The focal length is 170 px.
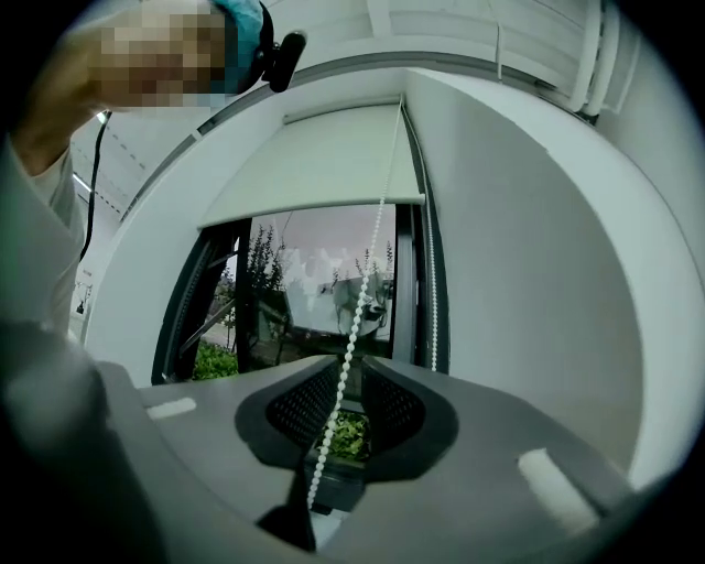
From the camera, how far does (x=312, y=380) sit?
0.234 feet

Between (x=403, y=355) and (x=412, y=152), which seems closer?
(x=403, y=355)

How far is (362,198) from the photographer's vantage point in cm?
30.9

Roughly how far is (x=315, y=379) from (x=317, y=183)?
39.8 centimetres

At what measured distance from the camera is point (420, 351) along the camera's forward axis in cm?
24.5

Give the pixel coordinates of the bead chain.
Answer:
[362,291]

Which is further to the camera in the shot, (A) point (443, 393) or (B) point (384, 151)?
(B) point (384, 151)

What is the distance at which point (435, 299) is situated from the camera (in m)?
0.240

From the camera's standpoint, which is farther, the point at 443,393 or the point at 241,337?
the point at 241,337

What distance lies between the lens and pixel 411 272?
0.306 m

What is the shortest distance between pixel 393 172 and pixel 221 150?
0.694 meters

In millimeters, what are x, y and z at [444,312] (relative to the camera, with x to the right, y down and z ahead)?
(134, 52, 229)

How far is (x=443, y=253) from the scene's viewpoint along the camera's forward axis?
0.880 ft

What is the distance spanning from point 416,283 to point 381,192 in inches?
7.55

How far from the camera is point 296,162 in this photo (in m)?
0.430

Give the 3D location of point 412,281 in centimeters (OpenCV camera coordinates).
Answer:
(10.7, 0.7, 29.9)

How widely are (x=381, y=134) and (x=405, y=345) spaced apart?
0.595 meters

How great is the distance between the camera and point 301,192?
0.353 metres
